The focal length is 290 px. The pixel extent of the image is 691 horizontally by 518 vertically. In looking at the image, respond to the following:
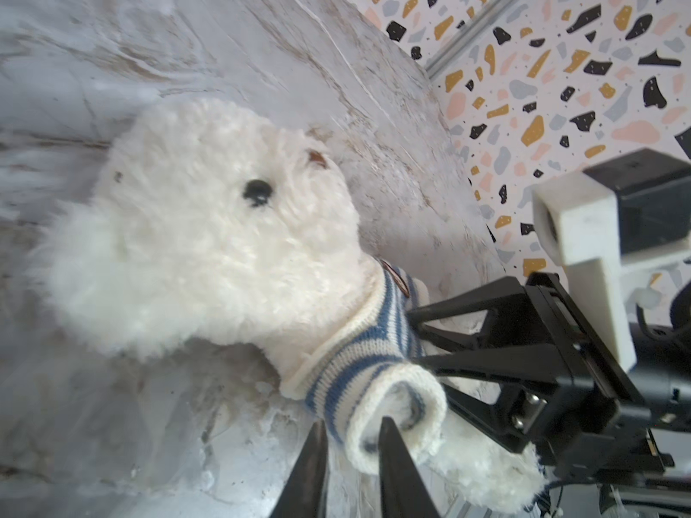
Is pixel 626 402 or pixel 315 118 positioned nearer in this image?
pixel 626 402

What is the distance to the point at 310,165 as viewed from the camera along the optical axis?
132mm

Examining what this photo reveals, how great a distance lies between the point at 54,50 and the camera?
18.3 centimetres

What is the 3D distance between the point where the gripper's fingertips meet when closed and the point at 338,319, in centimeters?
6.6

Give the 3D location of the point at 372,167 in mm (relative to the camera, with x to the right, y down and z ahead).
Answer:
(37, -113, 395)

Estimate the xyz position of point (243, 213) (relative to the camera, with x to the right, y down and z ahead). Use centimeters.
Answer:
(-4.2, -1.7, 12.2)

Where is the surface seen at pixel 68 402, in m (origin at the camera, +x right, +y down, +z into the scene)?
(-0.125, 0.061, 0.132)

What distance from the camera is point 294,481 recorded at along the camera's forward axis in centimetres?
6.7

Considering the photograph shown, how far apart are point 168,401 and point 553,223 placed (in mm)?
209

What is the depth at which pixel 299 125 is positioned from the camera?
318 mm

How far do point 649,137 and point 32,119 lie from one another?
0.88 metres

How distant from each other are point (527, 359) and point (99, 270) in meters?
0.19

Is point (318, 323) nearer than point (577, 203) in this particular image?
No

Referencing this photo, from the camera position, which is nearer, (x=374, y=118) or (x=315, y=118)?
(x=315, y=118)

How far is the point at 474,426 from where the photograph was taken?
16.6 cm

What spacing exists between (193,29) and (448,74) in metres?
0.72

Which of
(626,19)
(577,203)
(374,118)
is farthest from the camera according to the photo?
(626,19)

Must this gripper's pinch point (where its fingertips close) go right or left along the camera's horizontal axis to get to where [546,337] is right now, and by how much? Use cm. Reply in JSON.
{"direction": "right", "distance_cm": 10.8}

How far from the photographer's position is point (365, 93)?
0.46m

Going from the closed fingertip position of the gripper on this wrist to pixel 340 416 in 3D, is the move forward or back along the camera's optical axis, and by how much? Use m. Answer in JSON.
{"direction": "forward", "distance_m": 0.034}

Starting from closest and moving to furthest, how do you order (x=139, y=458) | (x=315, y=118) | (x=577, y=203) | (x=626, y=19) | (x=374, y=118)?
(x=577, y=203), (x=139, y=458), (x=315, y=118), (x=374, y=118), (x=626, y=19)

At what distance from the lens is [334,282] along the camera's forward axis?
5.92 inches

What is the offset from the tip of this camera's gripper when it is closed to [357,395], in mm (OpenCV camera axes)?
(4, 1, 33)

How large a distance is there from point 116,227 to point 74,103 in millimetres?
123

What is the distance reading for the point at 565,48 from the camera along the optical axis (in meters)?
0.64

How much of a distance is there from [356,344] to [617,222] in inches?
4.71

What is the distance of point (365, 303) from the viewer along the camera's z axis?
16.2 centimetres
